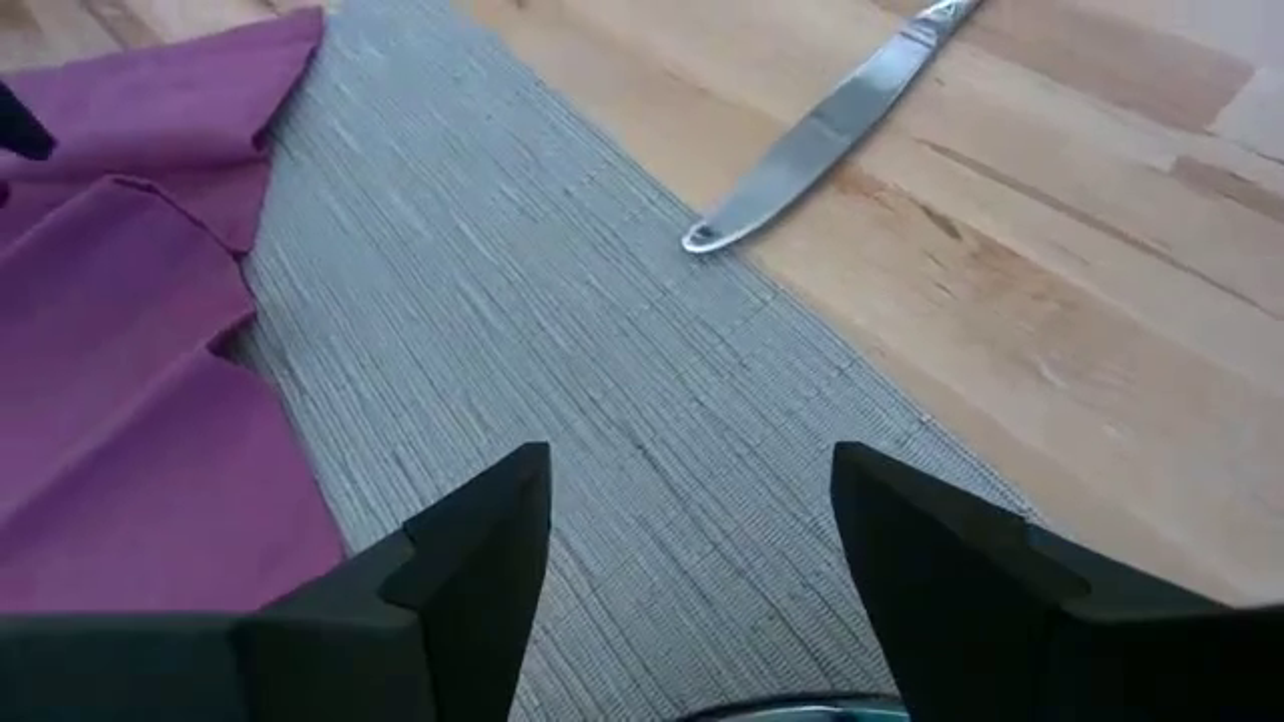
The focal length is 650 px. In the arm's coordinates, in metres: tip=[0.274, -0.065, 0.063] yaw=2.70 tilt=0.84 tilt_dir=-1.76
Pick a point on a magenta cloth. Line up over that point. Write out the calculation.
Magenta cloth: pixel (167, 514)
Going straight down, the gripper lands at: (750, 545)
Offset right in the image: about -0.194 m
Offset up in the image: about 0.017 m
Image right, in the arm's axes = (cos(yaw), sin(yaw)) = (cos(2.70), sin(2.70)) = (-0.904, 0.427)
Image up, in the arm's axes = (-sin(yaw), cos(yaw)) = (-0.427, -0.904)
Move = offset right * image right + offset up * image up = -0.194 * (-0.904, 0.427) + 0.017 * (-0.427, -0.904) = (0.168, -0.098) m
New position = tip + move = (0.274, -0.065) + (0.168, -0.098) = (0.442, -0.163) m
Distance to move = sqrt(0.168^2 + (-0.098)^2) = 0.194 m
Already lined up (within 0.02 m)? 0.194 >= 0.02, so no
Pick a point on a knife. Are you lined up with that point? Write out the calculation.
Knife: pixel (839, 121)
Going straight down, the gripper lands at: (750, 545)
Offset right in the image: about 0.039 m
Offset up in the image: about 0.133 m
Image right, in the arm's axes = (cos(yaw), sin(yaw)) = (cos(2.70), sin(2.70)) = (-0.904, 0.427)
Image up, in the arm's axes = (-sin(yaw), cos(yaw)) = (-0.427, -0.904)
Move = offset right * image right + offset up * image up = 0.039 * (-0.904, 0.427) + 0.133 * (-0.427, -0.904) = (-0.092, -0.104) m
New position = tip + move = (0.274, -0.065) + (-0.092, -0.104) = (0.182, -0.169) m
Distance to move = sqrt((-0.092)^2 + (-0.104)^2) = 0.139 m
Lined up (within 0.02 m)? 0.139 >= 0.02, so no
